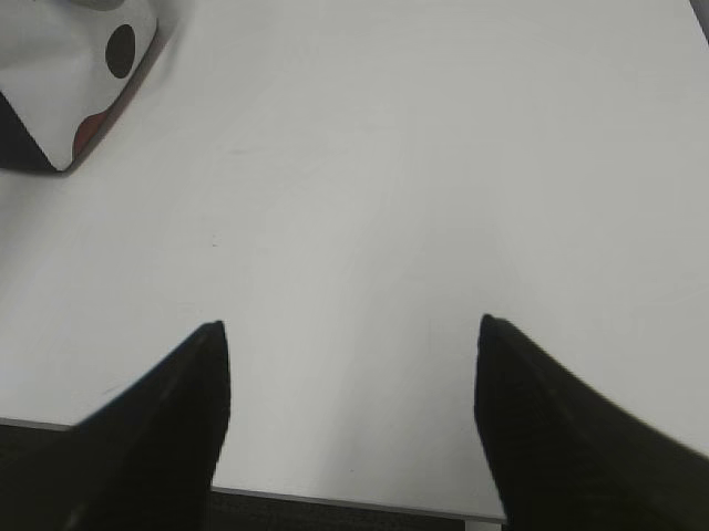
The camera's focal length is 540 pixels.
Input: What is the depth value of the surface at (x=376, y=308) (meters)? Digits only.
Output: 0.374
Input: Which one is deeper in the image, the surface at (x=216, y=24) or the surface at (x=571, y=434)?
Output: surface at (x=216, y=24)
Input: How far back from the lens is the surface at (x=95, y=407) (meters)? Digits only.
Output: 0.341
